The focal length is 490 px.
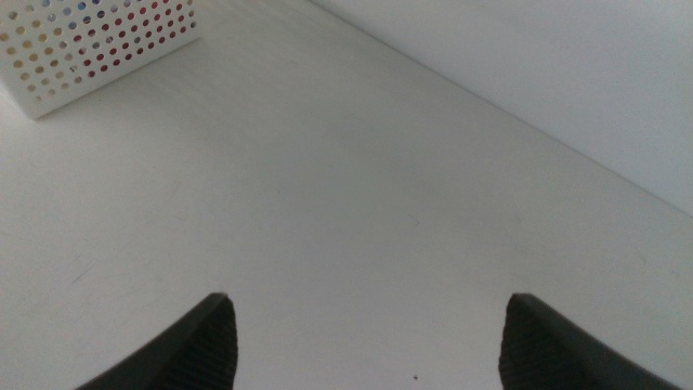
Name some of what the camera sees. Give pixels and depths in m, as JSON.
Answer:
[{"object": "dustbin", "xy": [103, 44], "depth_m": 0.537}]

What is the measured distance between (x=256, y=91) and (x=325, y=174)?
0.510 feet

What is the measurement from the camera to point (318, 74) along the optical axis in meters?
0.638

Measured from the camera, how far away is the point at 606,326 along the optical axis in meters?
0.452

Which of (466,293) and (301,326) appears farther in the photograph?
(466,293)

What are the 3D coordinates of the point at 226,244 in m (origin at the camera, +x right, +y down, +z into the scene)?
(-0.115, 0.048, 0.473)

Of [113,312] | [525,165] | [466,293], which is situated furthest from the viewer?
[525,165]

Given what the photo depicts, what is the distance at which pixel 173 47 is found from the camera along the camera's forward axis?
620 millimetres

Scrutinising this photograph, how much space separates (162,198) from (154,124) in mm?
109

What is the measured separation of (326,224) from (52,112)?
1.110 ft

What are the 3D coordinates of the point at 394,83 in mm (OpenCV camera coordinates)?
(63, -144, 638)

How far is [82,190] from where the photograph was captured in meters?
0.496

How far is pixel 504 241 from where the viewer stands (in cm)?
50.1

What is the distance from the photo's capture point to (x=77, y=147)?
527mm

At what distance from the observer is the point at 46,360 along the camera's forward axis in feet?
1.293

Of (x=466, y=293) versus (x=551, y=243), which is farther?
(x=551, y=243)

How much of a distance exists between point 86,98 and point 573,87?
1.829ft

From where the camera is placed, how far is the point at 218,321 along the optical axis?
0.103 metres
